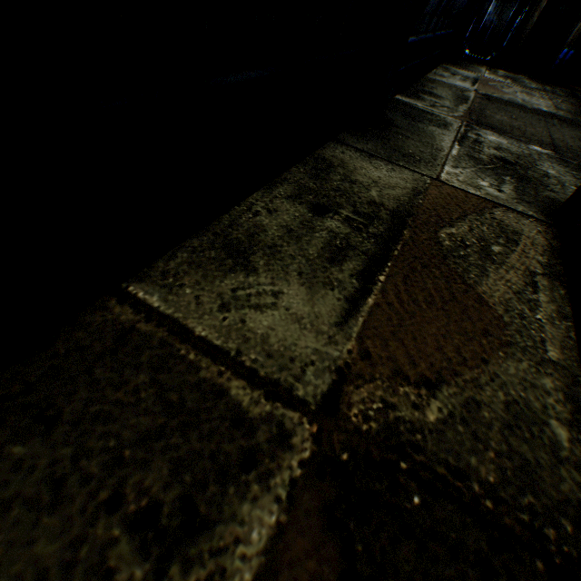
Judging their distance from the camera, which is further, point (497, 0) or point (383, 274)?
point (497, 0)

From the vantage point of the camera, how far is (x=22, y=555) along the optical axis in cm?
126

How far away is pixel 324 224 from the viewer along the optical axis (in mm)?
3295

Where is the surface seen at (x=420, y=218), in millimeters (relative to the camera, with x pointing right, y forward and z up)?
(1683, 3754, 933)

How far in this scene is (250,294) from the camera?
2.44m

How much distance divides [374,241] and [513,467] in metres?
2.22

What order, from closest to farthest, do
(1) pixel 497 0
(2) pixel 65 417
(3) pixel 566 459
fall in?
(2) pixel 65 417
(3) pixel 566 459
(1) pixel 497 0

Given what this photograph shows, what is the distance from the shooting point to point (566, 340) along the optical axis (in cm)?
271

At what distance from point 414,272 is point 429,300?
362 mm

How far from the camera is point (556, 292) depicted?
10.4 ft

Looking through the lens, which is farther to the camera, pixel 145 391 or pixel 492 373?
pixel 492 373

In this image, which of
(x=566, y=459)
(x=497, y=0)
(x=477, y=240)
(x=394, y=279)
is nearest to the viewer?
(x=566, y=459)

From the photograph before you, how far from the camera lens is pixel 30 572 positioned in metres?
1.23

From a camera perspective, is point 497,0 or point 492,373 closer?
point 492,373

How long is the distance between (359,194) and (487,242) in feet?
5.59

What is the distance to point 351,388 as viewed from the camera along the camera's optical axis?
2.04 metres

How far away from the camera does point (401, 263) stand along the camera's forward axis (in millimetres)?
3061

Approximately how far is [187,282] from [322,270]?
1.23 metres

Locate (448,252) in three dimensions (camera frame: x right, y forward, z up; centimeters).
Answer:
(182, 334, 43)

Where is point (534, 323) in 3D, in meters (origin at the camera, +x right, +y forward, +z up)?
(2.34, 2.79, -0.32)

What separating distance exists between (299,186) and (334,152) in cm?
138

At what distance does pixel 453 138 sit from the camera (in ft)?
20.5

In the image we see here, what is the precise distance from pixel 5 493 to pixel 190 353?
1.05 m
